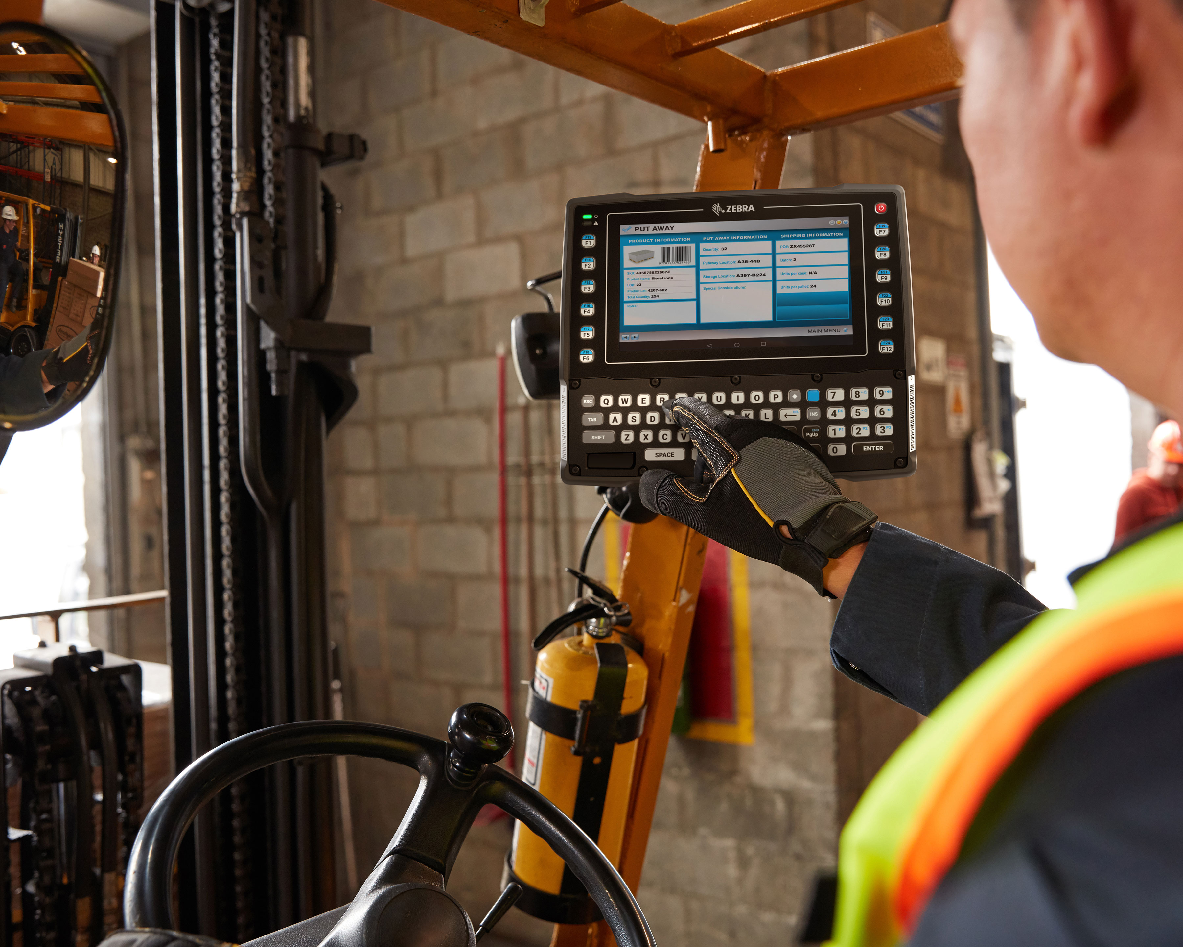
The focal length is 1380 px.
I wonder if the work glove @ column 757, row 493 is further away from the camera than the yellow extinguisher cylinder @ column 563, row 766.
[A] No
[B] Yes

[A] No

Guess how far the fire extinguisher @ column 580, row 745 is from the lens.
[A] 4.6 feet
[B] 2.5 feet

[A] 4.6 feet

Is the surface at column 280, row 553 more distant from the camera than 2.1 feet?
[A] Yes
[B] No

[A] Yes

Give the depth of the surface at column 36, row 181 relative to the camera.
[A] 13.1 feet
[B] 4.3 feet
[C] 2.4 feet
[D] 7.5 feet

[B] 4.3 feet

